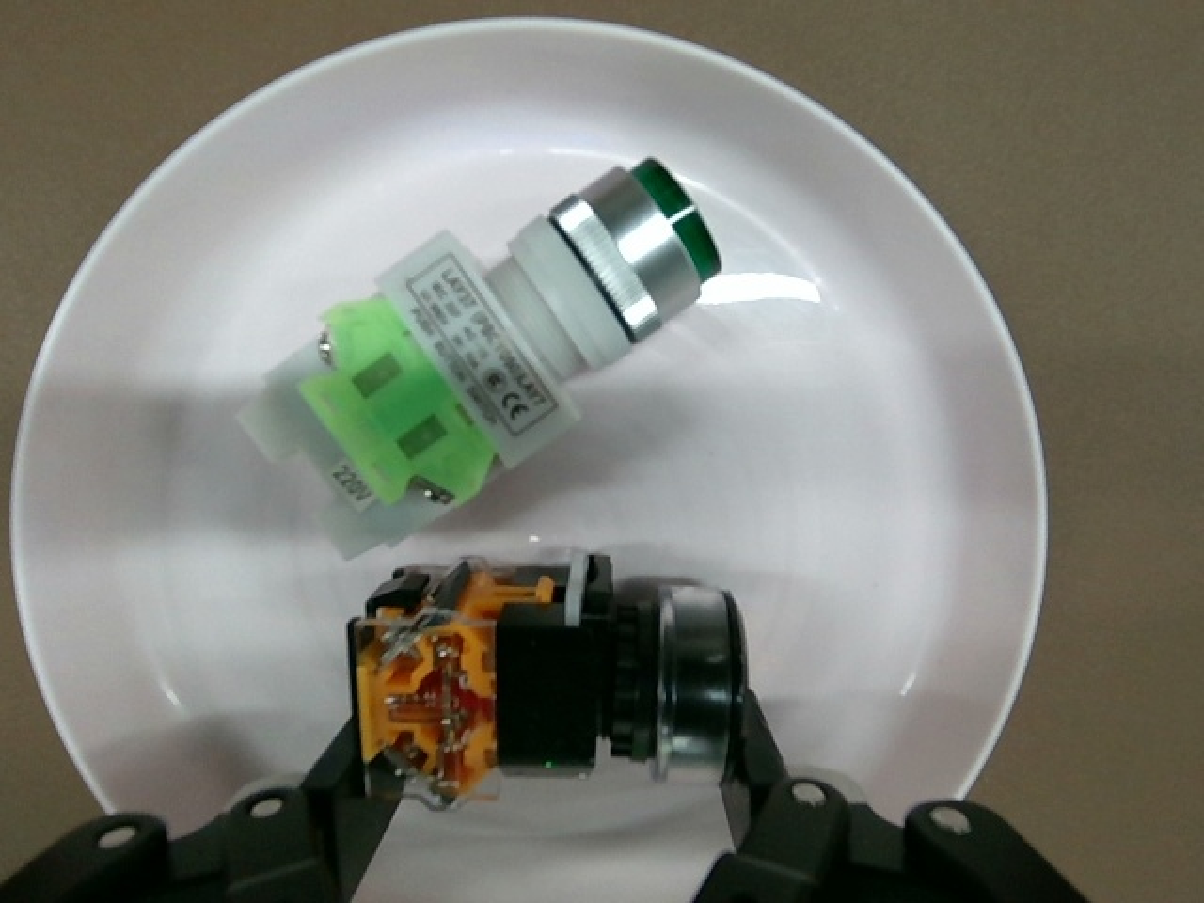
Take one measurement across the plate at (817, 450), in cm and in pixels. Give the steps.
Real size ≈ 17.3 cm
Edge pixels: (20, 431), (1031, 413)
Apparent size = √((1031 − 20)² + (431 − 413)²) = 1011 px
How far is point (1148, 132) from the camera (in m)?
0.141
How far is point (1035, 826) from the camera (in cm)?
16.0
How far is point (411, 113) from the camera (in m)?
0.126
